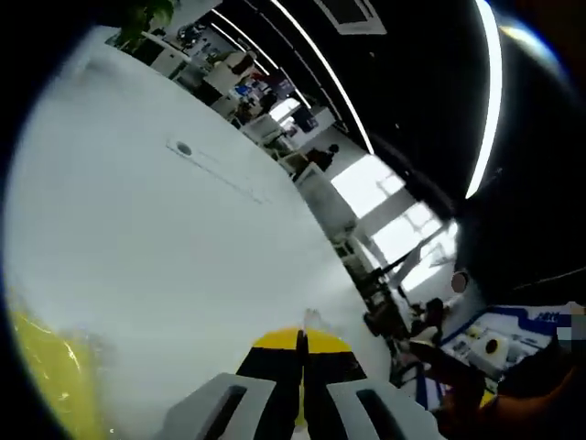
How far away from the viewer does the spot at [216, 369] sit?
5.3 inches.
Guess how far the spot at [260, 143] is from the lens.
98.7 inches or so.
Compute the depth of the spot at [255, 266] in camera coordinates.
Around 11.9 inches.
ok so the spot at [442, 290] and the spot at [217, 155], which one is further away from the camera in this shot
My answer is the spot at [442, 290].
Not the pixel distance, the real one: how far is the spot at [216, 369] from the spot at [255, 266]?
It's about 7.2 inches.
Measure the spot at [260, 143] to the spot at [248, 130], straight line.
Best guess: 13.8 inches.
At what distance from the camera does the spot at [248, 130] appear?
85.5 inches from the camera.
